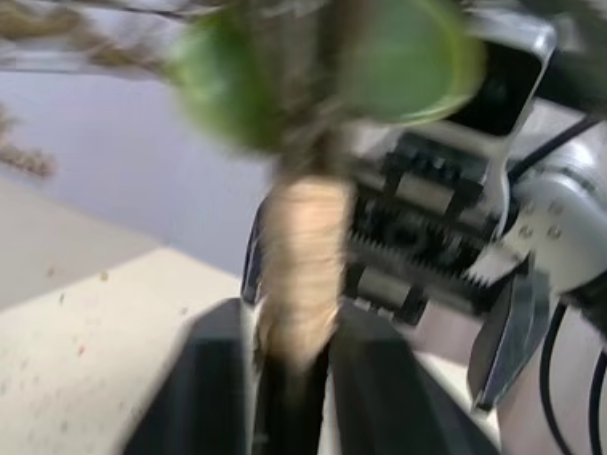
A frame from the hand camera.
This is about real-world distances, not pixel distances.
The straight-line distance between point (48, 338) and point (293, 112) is 16.1in.
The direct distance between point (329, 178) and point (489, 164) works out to 6.1in.
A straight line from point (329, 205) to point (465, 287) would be 6.2in long.
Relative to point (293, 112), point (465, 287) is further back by 5.8in.
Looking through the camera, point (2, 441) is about 12.2in away.
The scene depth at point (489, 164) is 9.0in.
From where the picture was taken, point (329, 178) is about 3.4in away.
